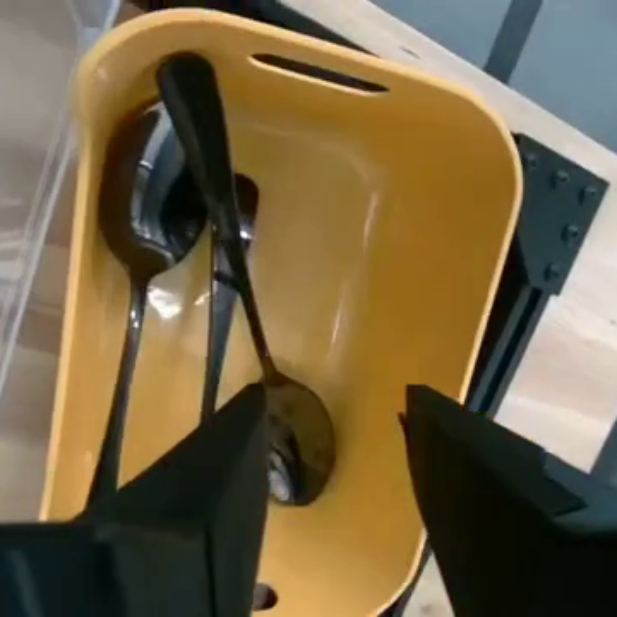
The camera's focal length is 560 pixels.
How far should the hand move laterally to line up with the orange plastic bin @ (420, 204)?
right 0.041m
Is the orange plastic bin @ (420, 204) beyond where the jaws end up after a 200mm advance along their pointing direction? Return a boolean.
false
